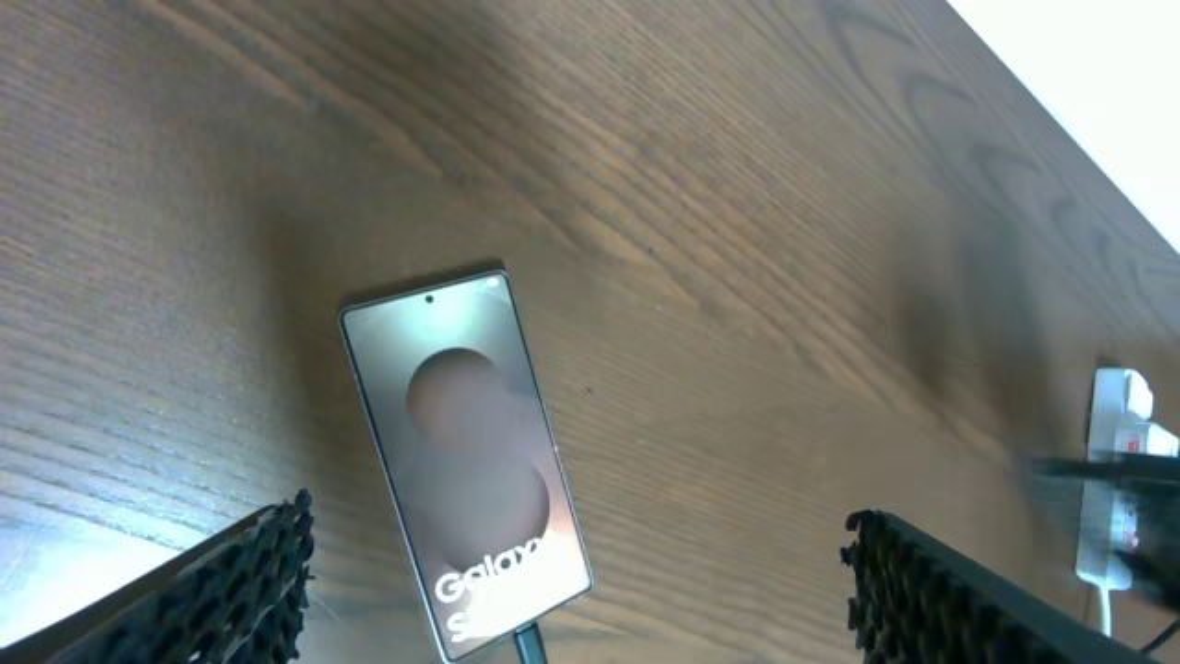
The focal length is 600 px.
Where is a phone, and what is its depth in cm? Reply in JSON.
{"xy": [436, 338], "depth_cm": 26.4}
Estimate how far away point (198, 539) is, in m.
0.225
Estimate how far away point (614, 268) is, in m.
0.324
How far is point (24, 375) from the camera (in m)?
0.203
